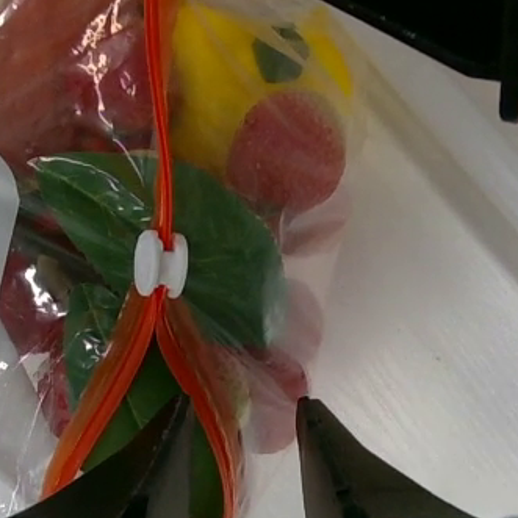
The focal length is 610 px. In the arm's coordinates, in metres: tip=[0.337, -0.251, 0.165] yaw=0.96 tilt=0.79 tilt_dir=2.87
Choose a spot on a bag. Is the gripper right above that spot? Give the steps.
Bag: pixel (125, 125)
Where the gripper would land: (355, 336)
Gap right in the picture ≈ -0.032 m
Gap up in the picture ≈ 0.069 m
Picture right, in the arm's axes = (cos(yaw), sin(yaw)) = (cos(0.96), sin(0.96)) = (0.574, 0.819)
Picture up, in the arm's axes = (-sin(yaw), cos(yaw)) = (-0.819, 0.574)
Move = gap right × picture right + gap up × picture up = -0.032 × (0.574, 0.819) + 0.069 × (-0.819, 0.574) = (-0.075, 0.013) m
Target = tip + move = (0.337, -0.251) + (-0.075, 0.013) = (0.262, -0.238) m
Distance to move = √((-0.075)² + 0.013²) = 0.076 m
Lined up (within 0.02 m)? 0.076 ≥ 0.02, so no
